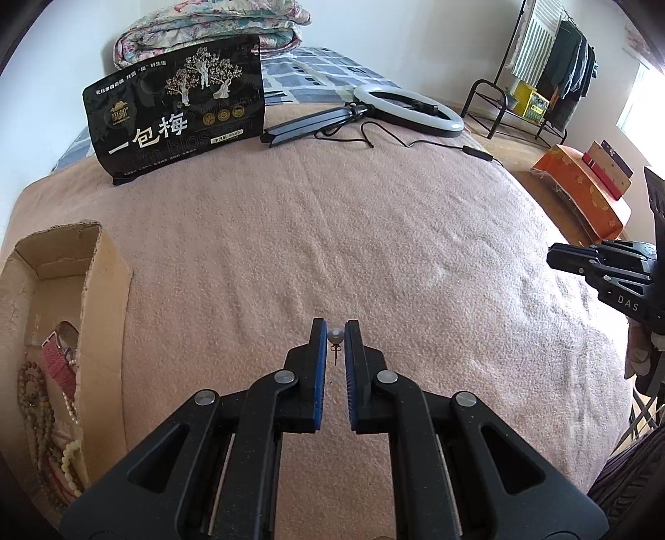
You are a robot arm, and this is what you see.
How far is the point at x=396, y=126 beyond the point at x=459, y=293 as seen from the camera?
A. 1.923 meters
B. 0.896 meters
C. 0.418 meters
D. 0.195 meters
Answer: D.
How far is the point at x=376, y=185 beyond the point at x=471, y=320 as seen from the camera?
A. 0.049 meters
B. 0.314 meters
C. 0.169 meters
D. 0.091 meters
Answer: D.
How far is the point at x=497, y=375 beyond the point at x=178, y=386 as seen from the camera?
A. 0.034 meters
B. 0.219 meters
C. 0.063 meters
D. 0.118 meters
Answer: A.
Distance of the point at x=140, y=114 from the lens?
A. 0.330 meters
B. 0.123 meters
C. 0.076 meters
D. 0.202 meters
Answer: D.
